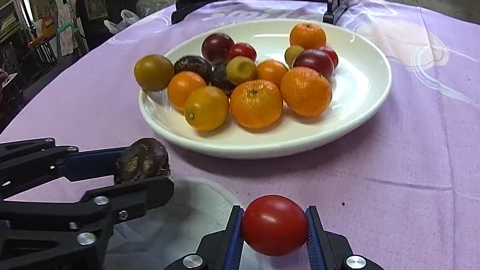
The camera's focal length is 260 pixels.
From the image, the width of the red tomato at x=274, y=226 is estimated at 2.9 centimetres.
Of the purple cloth and the red tomato at x=274, y=226, the one with the larger depth is the purple cloth.
